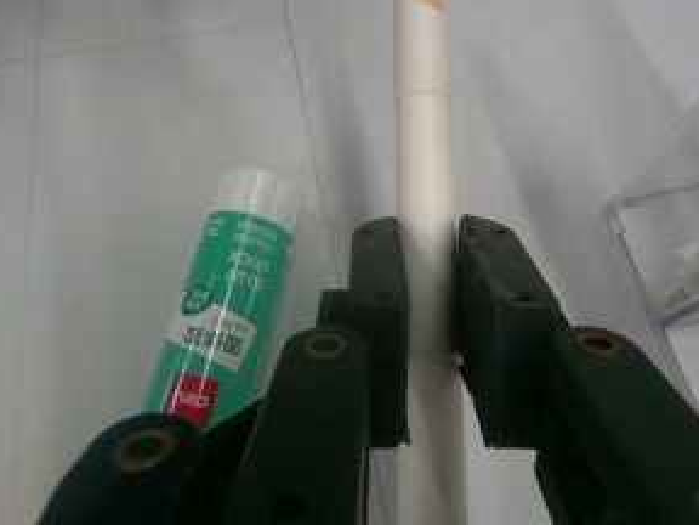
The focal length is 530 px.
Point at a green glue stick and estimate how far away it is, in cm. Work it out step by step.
Pixel: (209, 360)
Endpoints: (187, 284), (272, 312)
Size in pixels = √((272 − 187)² + (312 − 284)²) = 89 px
Physical size ≈ 2.2 cm
Distance = focal length × physical size ÷ size in pixels = 530 × 2.2 ÷ 89 = 13.1 cm
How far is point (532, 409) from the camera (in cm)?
7.3
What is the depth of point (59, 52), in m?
0.193
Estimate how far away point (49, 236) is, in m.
0.163
